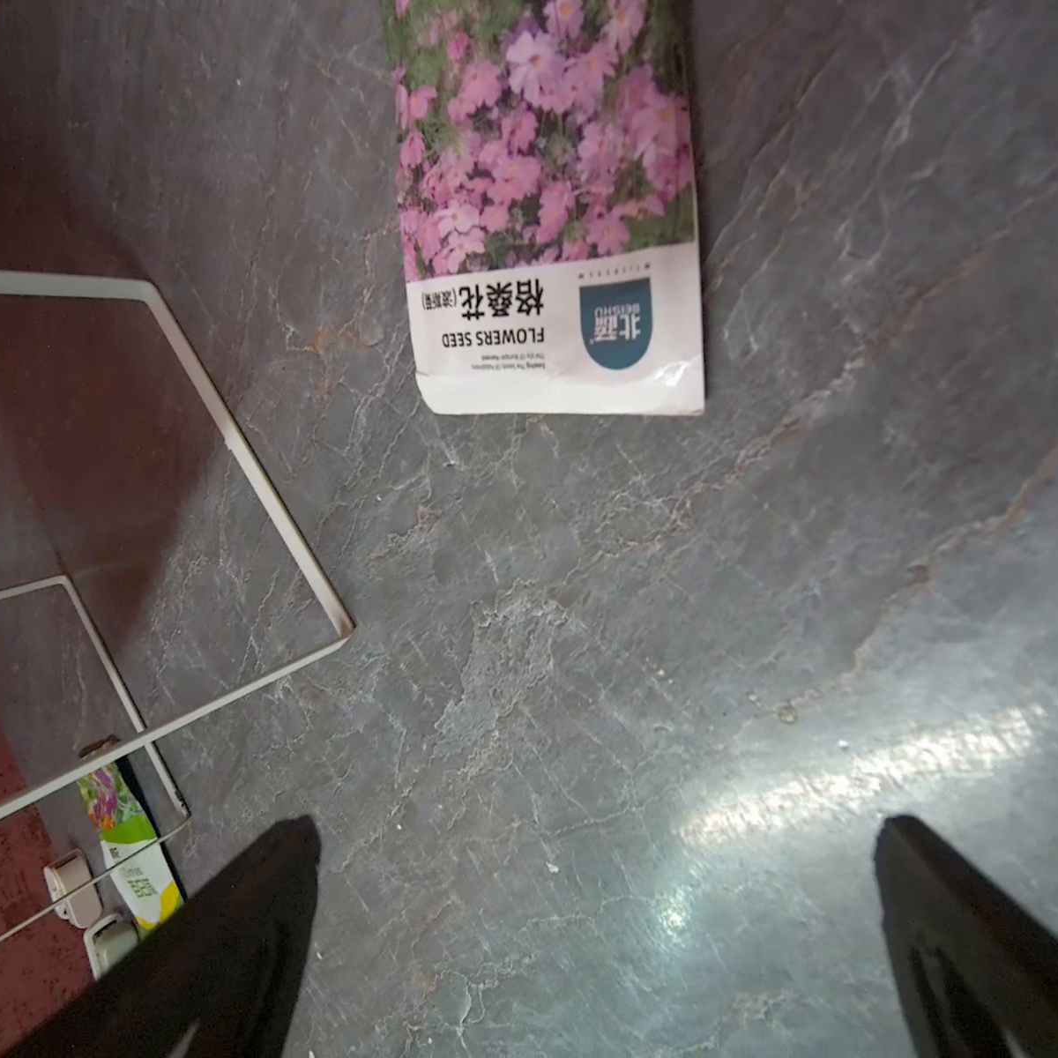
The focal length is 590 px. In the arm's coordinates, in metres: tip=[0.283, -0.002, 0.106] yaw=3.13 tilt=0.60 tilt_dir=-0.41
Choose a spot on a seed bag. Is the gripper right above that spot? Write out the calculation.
Seed bag: at (547, 192)
Where the gripper would land: (768, 634)
Error right in the image ≈ -0.071 m
Error up in the image ≈ 0.117 m
Image right, in the arm's axes = (cos(yaw), sin(yaw)) = (cos(3.13), sin(3.13)) = (-1.000, 0.012)
Image up, in the arm's axes = (-sin(yaw), cos(yaw)) = (-0.012, -1.000)
Move = error right × image right + error up × image up = -0.071 × (-1.000, 0.012) + 0.117 × (-0.012, -1.000) = (0.070, -0.118) m
Target = tip + move = (0.283, -0.002) + (0.070, -0.118) = (0.353, -0.120) m
Length of the move = √(0.070² + (-0.118)²) = 0.137 m
Lined up (within 0.02 m)? 0.137 ≥ 0.02, so no
